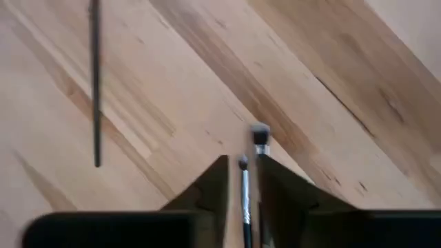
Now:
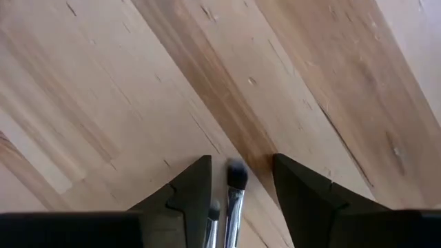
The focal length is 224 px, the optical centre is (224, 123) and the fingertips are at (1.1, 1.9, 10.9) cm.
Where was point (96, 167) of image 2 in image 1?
[164, 140]
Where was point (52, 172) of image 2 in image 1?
[139, 144]
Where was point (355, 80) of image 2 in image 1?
[343, 50]
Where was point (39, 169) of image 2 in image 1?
[133, 144]
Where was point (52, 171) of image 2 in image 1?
[139, 144]
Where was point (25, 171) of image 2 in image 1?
[125, 145]
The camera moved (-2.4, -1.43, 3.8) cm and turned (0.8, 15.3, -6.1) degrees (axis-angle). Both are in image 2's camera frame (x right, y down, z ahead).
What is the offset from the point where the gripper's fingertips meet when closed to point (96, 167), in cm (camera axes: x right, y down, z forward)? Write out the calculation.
In image 1: (164, 140)
Lens distortion: small
Without the rotation = (164, 140) rotated by (-0.8, -15.3, 6.1) degrees = (91, 135)
Shift in y = 135 - 167 = -32 px
Pixels from centre = 135 - 123 = 12 px
Depth = (focal length × move down - pixels from centre × move ahead) / shift = (224 × (-1.43) - 12 × 3.8) / (-32) = (-320.32 - 45.6) / (-32) = -365.92 / (-32) = 11.4 cm
Right of the camera = (x - centre x) × depth / focal length = (96 - 224) × 11.4 / 224 = -6.5 cm
Down from the camera = (y - centre y) × depth / focal length = (167 - 123) × 11.4 / 224 = 2.2 cm
From the fingertips = (right, down, depth) - fingertips = (-6.5, 2.2, 11.4) - (1.1, 1.9, 10.9) = (-7.6, 0.3, 0.5) cm
Between the fingers? no
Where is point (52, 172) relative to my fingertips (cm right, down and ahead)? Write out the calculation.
In image 1: (139, 144)
Lens distortion: small
Without the rotation = (139, 144) rotated by (-0.8, -15.3, 6.1) degrees = (58, 137)
Shift in y = 137 - 172 = -35 px
Pixels from centre = 137 - 123 = 14 px
Depth = (focal length × move down - pixels from centre × move ahead) / shift = (224 × (-1.43) - 14 × 3.8) / (-35) = (-320.32 - 53.2) / (-35) = -373.52 / (-35) = 10.7 cm
Right of the camera ≈ -8.4 cm
Down from the camera ≈ 2.4 cm
From the fingertips = (right, down, depth) - fingertips = (-8.4, 2.4, 10.7) - (1.1, 1.9, 10.9) = (-9.5, 0.5, -0.2) cm
Between the fingers? no
